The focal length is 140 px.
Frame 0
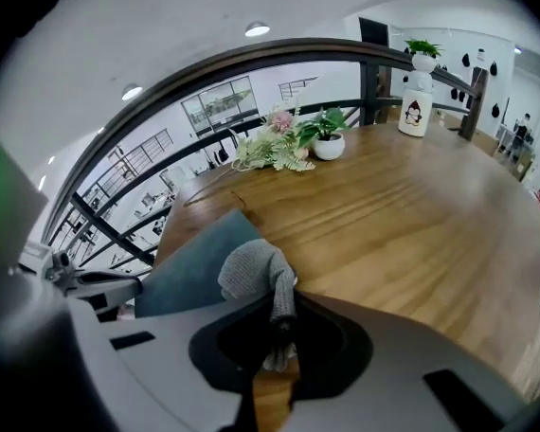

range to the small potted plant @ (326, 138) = 23 centimeters
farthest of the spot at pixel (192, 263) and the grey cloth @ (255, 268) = The spot at pixel (192, 263)
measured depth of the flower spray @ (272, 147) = 27 centimeters
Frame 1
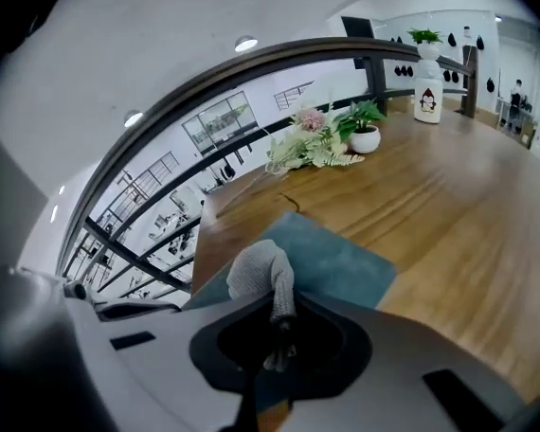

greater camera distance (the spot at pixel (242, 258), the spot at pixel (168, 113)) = The spot at pixel (168, 113)
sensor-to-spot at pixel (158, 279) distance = 70 centimeters
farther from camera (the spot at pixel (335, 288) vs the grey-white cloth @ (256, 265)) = The grey-white cloth @ (256, 265)
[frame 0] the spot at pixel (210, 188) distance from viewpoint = 30 centimeters
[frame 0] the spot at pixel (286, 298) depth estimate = 9 centimeters
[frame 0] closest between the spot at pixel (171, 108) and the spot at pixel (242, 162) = The spot at pixel (242, 162)
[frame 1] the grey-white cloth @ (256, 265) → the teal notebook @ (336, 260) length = 7 centimeters
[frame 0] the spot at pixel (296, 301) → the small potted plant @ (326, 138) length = 26 centimeters
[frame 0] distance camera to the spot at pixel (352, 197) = 18 centimeters
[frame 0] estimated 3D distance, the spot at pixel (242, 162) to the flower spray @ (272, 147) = 7 centimeters
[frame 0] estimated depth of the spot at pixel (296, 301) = 9 centimeters
